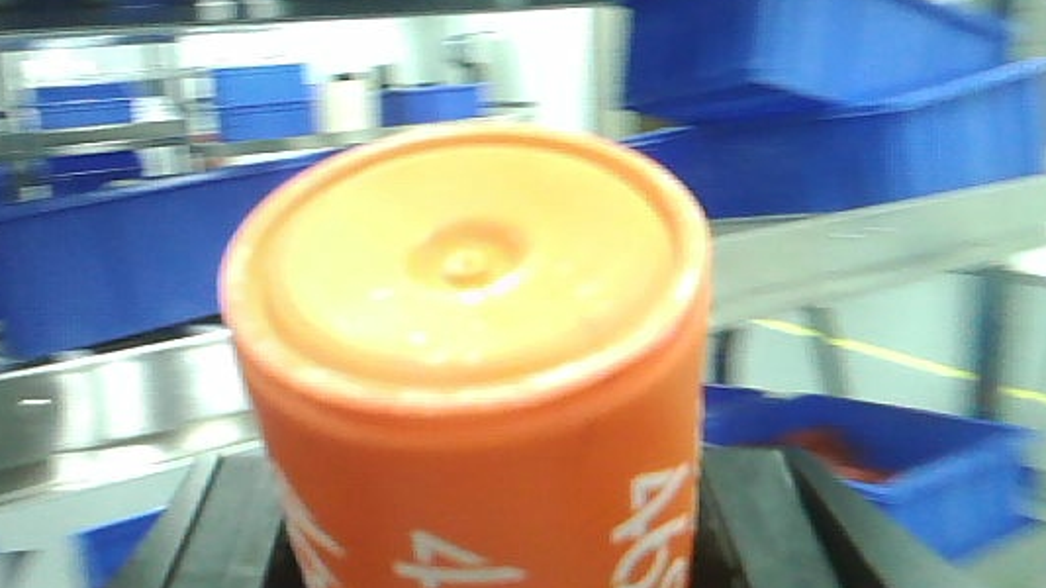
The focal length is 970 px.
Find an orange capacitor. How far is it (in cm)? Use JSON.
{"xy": [469, 459], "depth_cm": 7.6}
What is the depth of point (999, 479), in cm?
155.1
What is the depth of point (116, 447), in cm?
86.5
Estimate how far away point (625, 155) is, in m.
0.096
